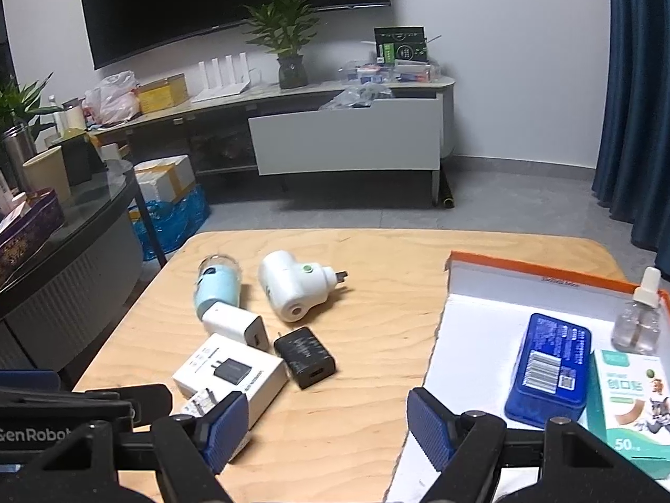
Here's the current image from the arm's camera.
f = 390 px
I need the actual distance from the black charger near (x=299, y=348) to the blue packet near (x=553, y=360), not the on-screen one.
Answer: 7.6 in
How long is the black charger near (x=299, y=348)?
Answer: 1.8 in
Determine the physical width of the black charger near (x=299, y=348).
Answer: 1.3 in
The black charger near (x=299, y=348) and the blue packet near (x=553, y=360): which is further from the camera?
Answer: The black charger
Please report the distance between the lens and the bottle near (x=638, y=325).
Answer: 10.1 in
